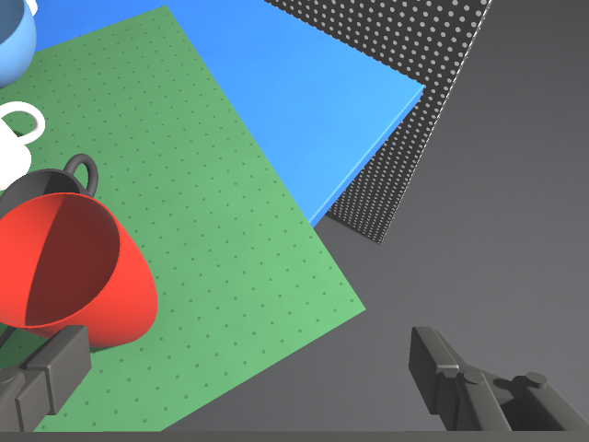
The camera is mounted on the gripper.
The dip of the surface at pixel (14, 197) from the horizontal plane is 90 deg.
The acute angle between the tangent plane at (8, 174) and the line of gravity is 2 deg.
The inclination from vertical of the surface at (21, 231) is 1 deg.
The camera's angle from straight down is 26 deg.
